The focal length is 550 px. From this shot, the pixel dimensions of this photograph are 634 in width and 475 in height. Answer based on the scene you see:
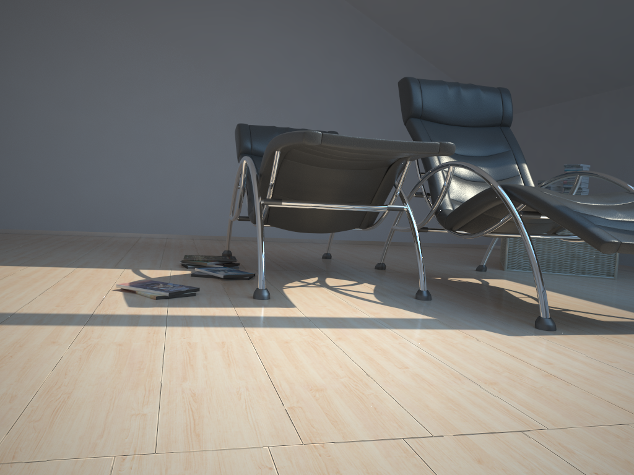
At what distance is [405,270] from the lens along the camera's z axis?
370cm

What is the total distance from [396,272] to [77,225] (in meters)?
3.25

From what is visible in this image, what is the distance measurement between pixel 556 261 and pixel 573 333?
206 cm

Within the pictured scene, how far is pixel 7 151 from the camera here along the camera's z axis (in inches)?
197

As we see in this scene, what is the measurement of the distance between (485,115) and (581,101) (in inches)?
81.5

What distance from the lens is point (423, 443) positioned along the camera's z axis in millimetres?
993

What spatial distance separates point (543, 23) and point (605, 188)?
1.49 metres

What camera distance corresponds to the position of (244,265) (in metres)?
3.52

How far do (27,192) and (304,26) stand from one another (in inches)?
123

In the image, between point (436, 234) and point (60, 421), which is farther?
point (436, 234)

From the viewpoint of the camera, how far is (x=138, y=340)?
160 cm

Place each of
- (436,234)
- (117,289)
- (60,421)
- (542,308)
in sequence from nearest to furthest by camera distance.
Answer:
(60,421), (542,308), (117,289), (436,234)

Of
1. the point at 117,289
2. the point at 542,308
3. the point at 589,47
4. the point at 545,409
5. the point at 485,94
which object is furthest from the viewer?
the point at 589,47

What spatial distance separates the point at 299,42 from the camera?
5.59 m

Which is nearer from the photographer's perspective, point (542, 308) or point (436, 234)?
point (542, 308)

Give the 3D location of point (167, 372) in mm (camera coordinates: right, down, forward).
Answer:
(-361, 325, 1324)

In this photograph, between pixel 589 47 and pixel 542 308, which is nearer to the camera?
pixel 542 308

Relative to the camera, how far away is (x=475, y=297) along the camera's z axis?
8.88 feet

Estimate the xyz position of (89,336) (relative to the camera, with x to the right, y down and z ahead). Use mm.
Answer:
(-670, 291, 1616)

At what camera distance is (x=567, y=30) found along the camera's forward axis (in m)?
4.26

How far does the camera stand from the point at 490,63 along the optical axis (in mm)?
5309

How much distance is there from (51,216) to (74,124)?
88cm

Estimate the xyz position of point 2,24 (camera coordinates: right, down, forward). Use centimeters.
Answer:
(-282, -191, 493)
